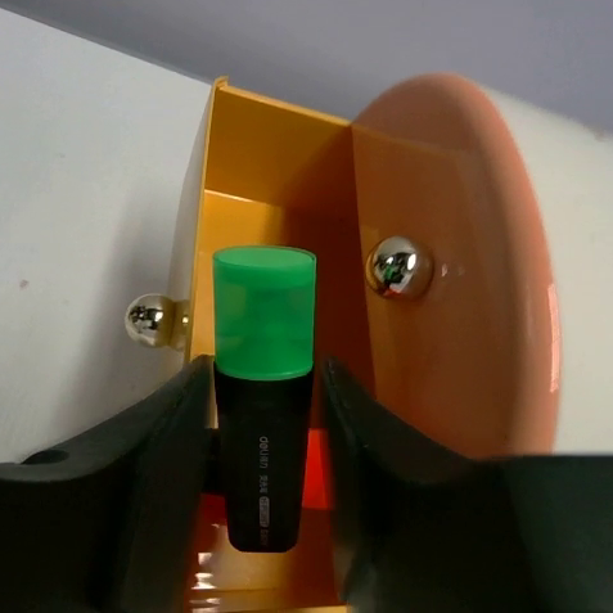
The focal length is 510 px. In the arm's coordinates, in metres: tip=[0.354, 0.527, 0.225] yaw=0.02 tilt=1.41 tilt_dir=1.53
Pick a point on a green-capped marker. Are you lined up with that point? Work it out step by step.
Green-capped marker: pixel (265, 284)
Spot straight below the gripper: (265, 368)
Gap right in the picture: about -0.012 m
Gap up in the picture: about 0.006 m
Picture right, in the arm's axes = (cos(yaw), sin(yaw)) = (cos(0.02), sin(0.02)) = (1.000, 0.020)
Picture up, in the arm's axes = (-sin(yaw), cos(yaw)) = (-0.020, 1.000)
Move = gap right * picture right + gap up * picture up = -0.012 * (1.000, 0.020) + 0.006 * (-0.020, 1.000) = (-0.012, 0.006) m
Goal = tip + move = (0.354, 0.527) + (-0.012, 0.006) = (0.342, 0.533) m
Distance to move = sqrt((-0.012)^2 + 0.006^2) = 0.013 m
Lined up (within 0.02 m)? 0.013 < 0.02, so yes
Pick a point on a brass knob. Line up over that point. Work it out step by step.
Brass knob: pixel (156, 320)
Spot straight below the gripper: (265, 368)
Gap right in the picture: about -0.029 m
Gap up in the picture: about 0.039 m
Picture right, in the arm's axes = (cos(yaw), sin(yaw)) = (cos(0.02), sin(0.02)) = (1.000, 0.020)
Picture up, in the arm's axes = (-sin(yaw), cos(yaw)) = (-0.020, 1.000)
Move = gap right * picture right + gap up * picture up = -0.029 * (1.000, 0.020) + 0.039 * (-0.020, 1.000) = (-0.030, 0.038) m
Goal = tip + move = (0.354, 0.527) + (-0.030, 0.038) = (0.324, 0.565) m
Distance to move = sqrt((-0.030)^2 + 0.038^2) = 0.048 m
Lined up already (within 0.02 m)? 0.048 >= 0.02, so no
